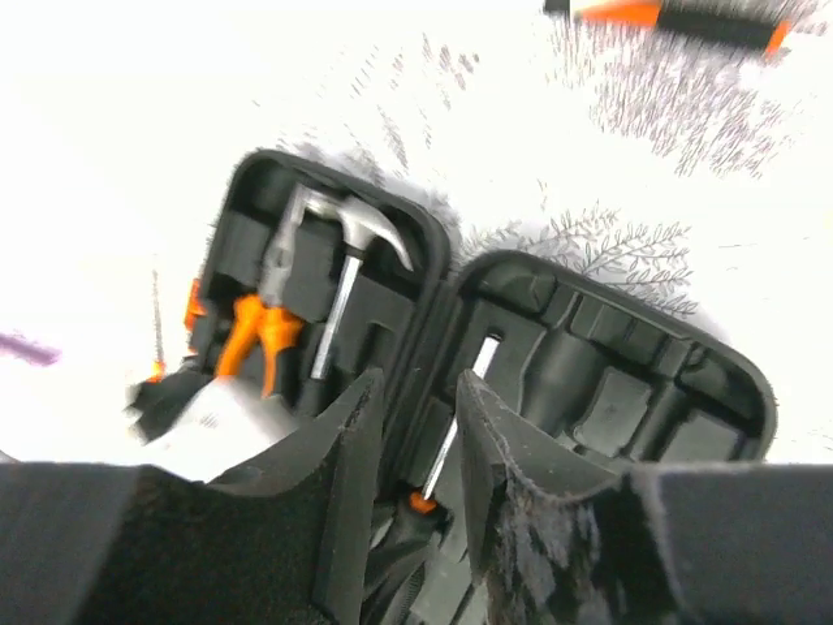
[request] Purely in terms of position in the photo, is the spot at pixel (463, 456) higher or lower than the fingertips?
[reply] In the photo, the spot at pixel (463, 456) appears lower than the fingertips.
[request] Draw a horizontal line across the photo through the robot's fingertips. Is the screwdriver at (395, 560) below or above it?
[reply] The screwdriver at (395, 560) appears below the robot's fingertips in the photo.
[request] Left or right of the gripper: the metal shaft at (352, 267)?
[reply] Horizontally, the metal shaft at (352, 267) is offset from the gripper to the left.
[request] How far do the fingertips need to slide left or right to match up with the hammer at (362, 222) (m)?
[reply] The side-to-side move that centers the gripper on the hammer at (362, 222) is 0.03 m left.
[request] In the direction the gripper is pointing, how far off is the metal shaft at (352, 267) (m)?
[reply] Only counting the approach direction, the metal shaft at (352, 267) is forward of the fingertip plane by 0.11 m.
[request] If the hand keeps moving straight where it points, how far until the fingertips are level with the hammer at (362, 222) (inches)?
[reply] In the pointing direction, the distance still to close between the jaws and the hammer at (362, 222) is 5 in.
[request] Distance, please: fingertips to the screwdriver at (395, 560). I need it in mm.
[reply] The distance from the fingertips to the screwdriver at (395, 560) is 120 mm.
